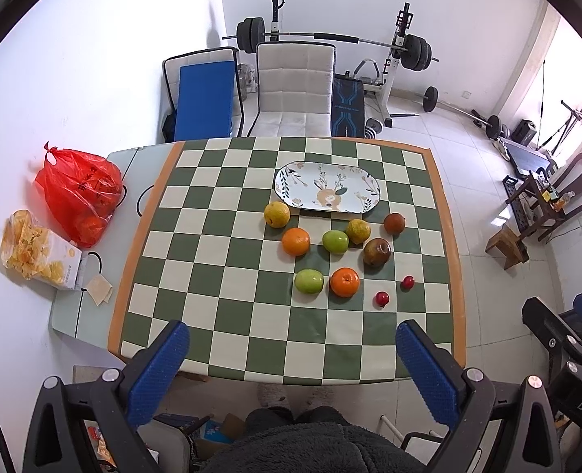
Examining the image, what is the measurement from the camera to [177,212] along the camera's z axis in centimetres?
63.5

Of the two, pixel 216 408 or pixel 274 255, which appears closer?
pixel 274 255

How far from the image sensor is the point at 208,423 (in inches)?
35.30

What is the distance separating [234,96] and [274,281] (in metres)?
1.114

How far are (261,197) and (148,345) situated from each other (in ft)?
1.549

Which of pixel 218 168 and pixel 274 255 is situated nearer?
pixel 274 255

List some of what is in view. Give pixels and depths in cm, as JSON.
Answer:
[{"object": "bench", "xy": [224, 338], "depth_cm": 49.0}, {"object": "plate", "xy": [327, 188], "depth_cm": 65.6}]

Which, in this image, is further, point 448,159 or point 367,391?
point 448,159

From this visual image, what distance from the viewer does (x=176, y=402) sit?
0.952m

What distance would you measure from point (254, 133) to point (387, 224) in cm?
91.0

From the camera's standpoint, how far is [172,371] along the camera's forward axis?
9.1cm

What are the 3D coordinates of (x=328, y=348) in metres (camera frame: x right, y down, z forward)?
(0.079, 0.234, 0.481)

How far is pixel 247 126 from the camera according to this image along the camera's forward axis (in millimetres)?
1328

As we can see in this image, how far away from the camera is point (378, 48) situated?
5.549 feet

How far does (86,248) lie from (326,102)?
1.297 meters

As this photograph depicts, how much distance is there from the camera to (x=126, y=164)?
2.411 ft

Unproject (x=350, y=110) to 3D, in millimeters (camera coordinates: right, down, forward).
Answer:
(454, -977, 1719)

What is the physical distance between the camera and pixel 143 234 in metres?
0.604
